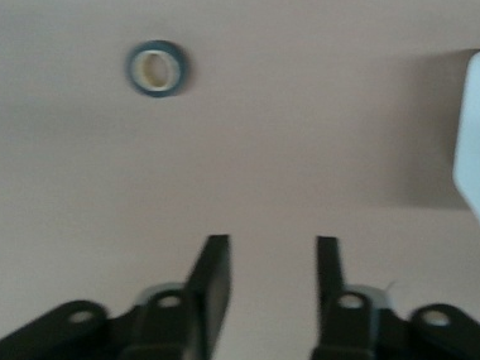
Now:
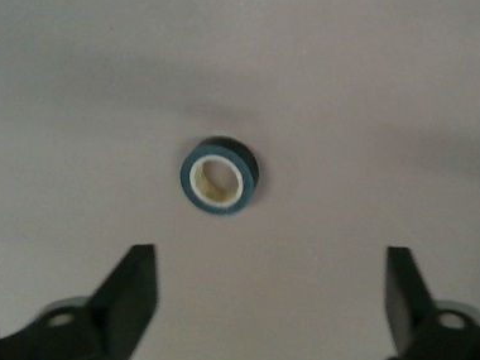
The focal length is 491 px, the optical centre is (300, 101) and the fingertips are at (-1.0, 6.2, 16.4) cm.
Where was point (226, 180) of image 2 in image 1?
[162, 70]
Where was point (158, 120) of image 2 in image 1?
[107, 31]
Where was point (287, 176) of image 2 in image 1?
[208, 63]
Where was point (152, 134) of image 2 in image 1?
[102, 43]
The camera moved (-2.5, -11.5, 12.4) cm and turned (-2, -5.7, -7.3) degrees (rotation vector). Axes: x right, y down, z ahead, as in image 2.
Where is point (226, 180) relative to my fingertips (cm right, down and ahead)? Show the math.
Match in image 1: (162, 70)
Lens distortion: small
Corrected for the turn = (162, 70) rotated by (2, 5.7, 7.3) degrees = (219, 40)
Parallax in y = 40 - 180 = -140 px
Pixels from centre = 40 - 101 = -61 px
Depth = (focal length * move down - pixels from centre * move ahead) / parallax = (491 * (-11.5) - (-61) * 12.4) / (-140) = (-5646.5 - (-756.4)) / (-140) = -4890.1 / (-140) = 34.9 cm
Right of the camera = (x - centre x) * depth / focal length = (226 - 300) * 34.9 / 491 = -5.3 cm
Down from the camera = (y - centre y) * depth / focal length = (180 - 101) * 34.9 / 491 = 5.6 cm
Offset = (right, down, depth) - fingertips = (-5.3, 5.6, 34.9) - (-1.0, 6.2, 16.4) = (-4.3, -0.6, 18.5) cm
Would the fingertips close on that exact spot? no
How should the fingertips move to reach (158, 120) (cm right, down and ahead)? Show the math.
Match in image 1: (107, 31)
Lens distortion: small
Corrected for the turn = (107, 31) rotated by (2, 5.7, 7.3) degrees = (171, -4)
Parallax in y = -4 - 120 = -124 px
Pixels from centre = -4 - 101 = -105 px
Depth = (focal length * move down - pixels from centre * move ahead) / parallax = (491 * (-11.5) - (-105) * 12.4) / (-124) = (-5646.5 - (-1302)) / (-124) = -4344.5 / (-124) = 35.0 cm
Right of the camera = (x - centre x) * depth / focal length = (158 - 300) * 35.0 / 491 = -10.1 cm
Down from the camera = (y - centre y) * depth / focal length = (120 - 101) * 35.0 / 491 = 1.4 cm
Offset = (right, down, depth) - fingertips = (-10.1, 1.4, 35.0) - (-1.0, 6.2, 16.4) = (-9.1, -4.8, 18.6) cm
Would the fingertips close on that exact spot? no
